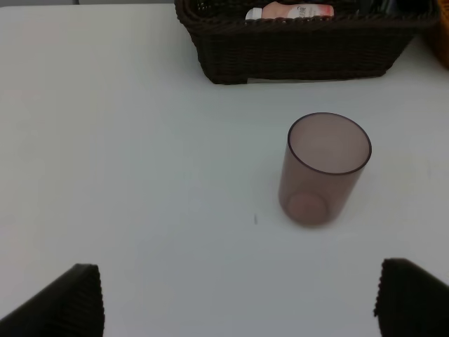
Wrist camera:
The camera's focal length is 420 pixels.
Quick check: fingertips to the mauve cup located at (327, 154), along the approach axis, how far? -> 0.267 m
Estimate the straight-line distance from the gripper tips to the dark brown basket located at (346, 45). -> 0.427 m
What lateral offset do the fingertips have to make up to be aligned with the mauve cup located at (327, 154)? -> Right 0.091 m
